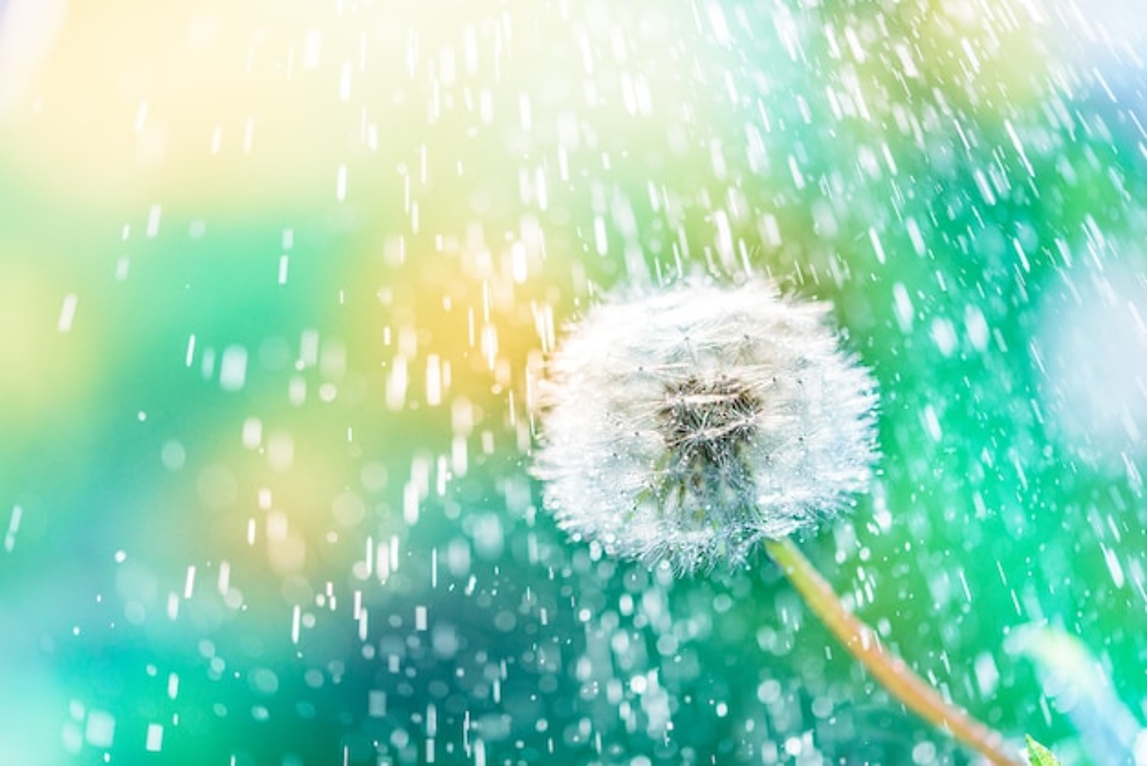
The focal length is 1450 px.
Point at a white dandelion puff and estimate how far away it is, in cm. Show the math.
Pixel: (704, 424)
Edge pixels: (539, 453), (873, 398)
Size in the image = sqrt((873 - 539)**2 + (453 - 398)**2) = 338 px
Real size ~ 4.4 cm
Distance = focal length * real size / size in the image = 1450 * 4.4 / 338 = 18.9 cm
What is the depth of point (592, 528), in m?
0.186
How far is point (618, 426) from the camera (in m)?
0.190
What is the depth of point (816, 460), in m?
0.185
